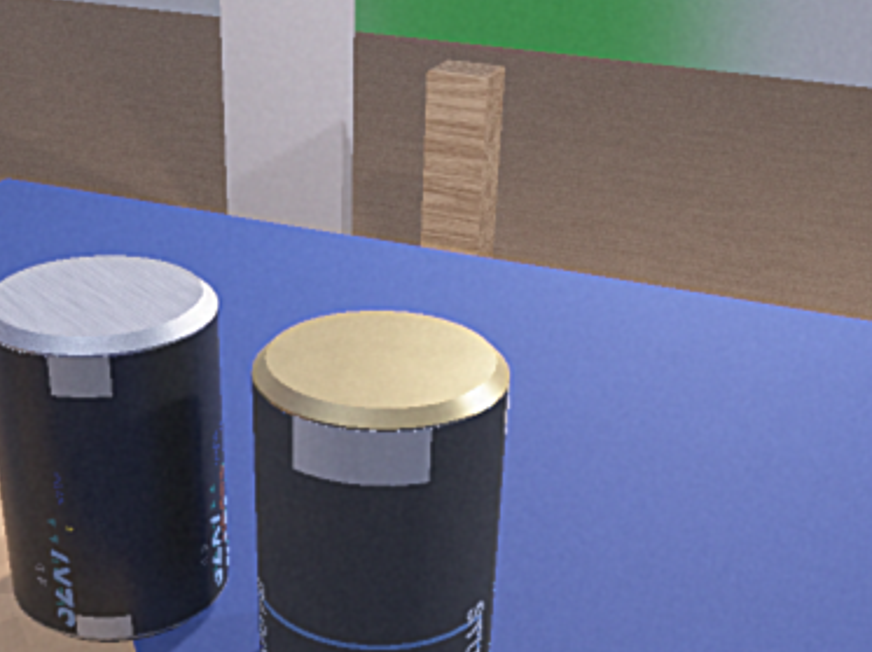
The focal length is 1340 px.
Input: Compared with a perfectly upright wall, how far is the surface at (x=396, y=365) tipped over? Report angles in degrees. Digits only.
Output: 90
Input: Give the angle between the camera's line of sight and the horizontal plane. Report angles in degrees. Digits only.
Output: 23
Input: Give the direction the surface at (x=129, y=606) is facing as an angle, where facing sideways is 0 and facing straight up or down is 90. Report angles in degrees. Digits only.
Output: 0
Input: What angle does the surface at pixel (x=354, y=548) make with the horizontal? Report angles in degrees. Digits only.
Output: 90
